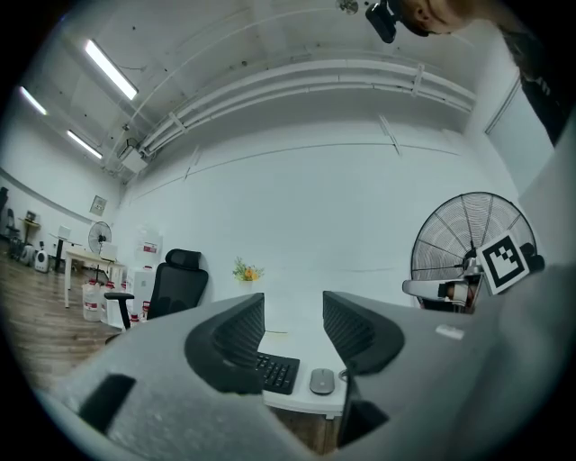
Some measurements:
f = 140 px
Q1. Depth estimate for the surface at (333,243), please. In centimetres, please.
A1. 85.7 cm

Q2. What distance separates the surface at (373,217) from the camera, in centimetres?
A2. 84.6 cm

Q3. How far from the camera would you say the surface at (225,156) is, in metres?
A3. 1.424 m

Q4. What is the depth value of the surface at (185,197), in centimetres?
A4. 138.5 cm

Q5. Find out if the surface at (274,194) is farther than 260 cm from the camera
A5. no

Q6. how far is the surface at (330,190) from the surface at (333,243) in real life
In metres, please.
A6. 0.406 m

